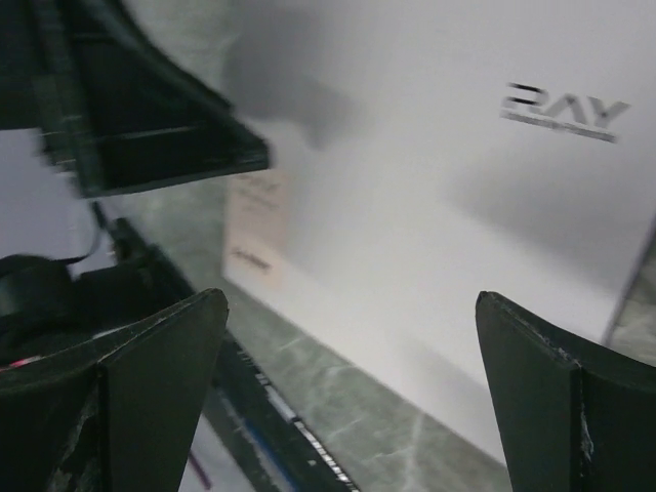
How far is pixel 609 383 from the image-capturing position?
0.067 metres

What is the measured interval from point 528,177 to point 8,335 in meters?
0.403

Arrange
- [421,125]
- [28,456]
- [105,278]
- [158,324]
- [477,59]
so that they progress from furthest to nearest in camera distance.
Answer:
[105,278], [421,125], [477,59], [158,324], [28,456]

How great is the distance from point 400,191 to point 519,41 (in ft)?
0.264

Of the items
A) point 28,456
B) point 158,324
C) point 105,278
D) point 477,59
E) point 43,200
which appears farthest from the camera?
point 43,200

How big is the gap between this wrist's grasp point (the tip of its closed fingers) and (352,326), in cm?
10.5

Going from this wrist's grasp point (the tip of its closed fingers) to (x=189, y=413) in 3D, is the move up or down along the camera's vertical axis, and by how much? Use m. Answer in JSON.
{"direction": "down", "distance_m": 0.028}

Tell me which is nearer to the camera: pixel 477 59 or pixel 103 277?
pixel 477 59

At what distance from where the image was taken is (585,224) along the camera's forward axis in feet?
0.505

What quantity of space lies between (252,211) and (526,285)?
0.589 feet

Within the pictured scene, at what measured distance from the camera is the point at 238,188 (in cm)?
30.0

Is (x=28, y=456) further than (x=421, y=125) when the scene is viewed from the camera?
No

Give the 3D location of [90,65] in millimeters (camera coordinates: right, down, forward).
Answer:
(-96, -73, 187)

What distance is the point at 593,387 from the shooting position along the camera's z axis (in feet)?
0.230

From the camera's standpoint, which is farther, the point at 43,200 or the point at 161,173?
the point at 43,200

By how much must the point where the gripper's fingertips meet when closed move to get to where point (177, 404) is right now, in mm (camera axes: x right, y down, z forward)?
(-46, 23, -31)

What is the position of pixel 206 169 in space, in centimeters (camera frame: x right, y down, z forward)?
(-5.8, -3.7, 21.8)

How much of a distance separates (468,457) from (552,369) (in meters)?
0.158

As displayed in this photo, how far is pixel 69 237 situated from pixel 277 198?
57.8 cm

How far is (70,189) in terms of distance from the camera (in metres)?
0.687

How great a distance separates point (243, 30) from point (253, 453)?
335mm

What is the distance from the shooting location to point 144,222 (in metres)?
0.500

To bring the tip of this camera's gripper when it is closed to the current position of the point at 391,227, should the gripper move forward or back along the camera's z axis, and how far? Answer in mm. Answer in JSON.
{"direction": "forward", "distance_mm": 69}

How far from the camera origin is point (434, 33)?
184 millimetres

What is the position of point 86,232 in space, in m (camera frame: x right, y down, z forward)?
(-0.340, -0.020, 0.659)

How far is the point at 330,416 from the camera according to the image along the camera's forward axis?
0.992ft

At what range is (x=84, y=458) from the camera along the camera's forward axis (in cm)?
8.1
